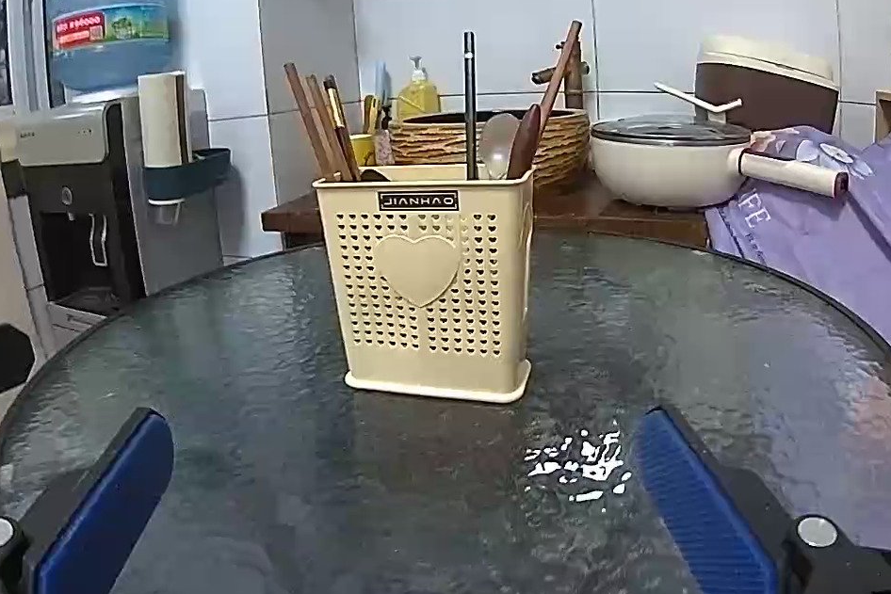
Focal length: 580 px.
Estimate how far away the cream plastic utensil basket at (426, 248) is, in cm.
40.1
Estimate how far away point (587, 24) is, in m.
1.20
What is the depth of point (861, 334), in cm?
39.6
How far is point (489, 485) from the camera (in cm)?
30.6
